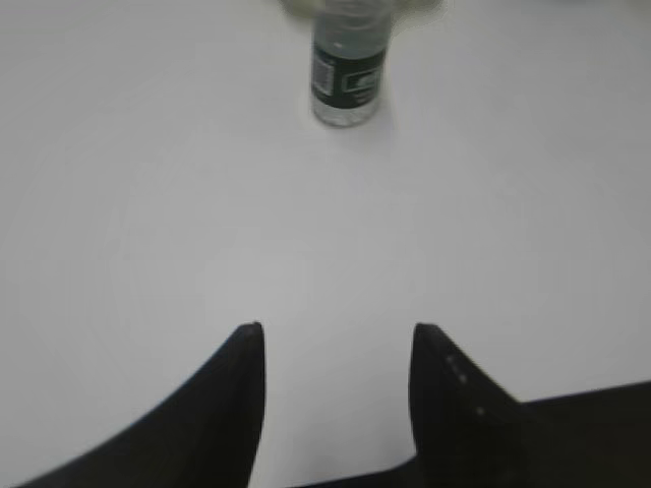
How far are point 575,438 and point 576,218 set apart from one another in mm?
163

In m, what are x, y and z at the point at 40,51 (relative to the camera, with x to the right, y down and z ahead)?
(-0.259, -0.159, 0.458)

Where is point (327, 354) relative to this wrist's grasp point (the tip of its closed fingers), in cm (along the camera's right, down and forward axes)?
(-0.2, 5.0, 21.1)

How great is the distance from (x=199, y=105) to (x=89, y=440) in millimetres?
269

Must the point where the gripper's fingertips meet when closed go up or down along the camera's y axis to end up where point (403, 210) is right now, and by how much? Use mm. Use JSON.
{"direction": "up", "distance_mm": 47}

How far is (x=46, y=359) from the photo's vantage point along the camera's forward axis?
1.060 feet

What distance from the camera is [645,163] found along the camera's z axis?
41.8 cm

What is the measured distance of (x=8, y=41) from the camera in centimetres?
46.4

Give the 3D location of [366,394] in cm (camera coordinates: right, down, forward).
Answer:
(2.6, 10.8, 32.0)

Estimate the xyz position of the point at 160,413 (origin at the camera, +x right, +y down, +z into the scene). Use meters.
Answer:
(-0.026, 0.030, 0.080)

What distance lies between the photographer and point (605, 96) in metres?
0.454

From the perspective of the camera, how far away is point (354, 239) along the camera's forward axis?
0.374 m

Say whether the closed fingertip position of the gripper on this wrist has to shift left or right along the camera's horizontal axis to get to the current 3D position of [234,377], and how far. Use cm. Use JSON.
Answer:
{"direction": "left", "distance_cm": 1.9}

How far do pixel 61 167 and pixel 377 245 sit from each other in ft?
0.836

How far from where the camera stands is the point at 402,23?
49.2 cm

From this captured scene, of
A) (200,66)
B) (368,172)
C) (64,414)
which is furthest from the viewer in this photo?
(200,66)

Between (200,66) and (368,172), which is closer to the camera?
(368,172)

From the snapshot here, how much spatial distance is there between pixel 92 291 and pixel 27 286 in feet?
0.144

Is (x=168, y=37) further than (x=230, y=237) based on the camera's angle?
Yes

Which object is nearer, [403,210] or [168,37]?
[403,210]

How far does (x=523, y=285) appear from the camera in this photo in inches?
14.20

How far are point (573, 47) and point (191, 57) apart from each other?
0.360 metres

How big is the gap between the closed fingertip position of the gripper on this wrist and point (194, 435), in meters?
0.052

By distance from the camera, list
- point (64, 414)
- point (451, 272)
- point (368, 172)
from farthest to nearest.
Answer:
point (368, 172) > point (451, 272) > point (64, 414)

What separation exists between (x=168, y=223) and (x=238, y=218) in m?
0.052

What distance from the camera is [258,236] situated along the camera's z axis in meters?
0.372

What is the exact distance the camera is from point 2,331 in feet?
1.084
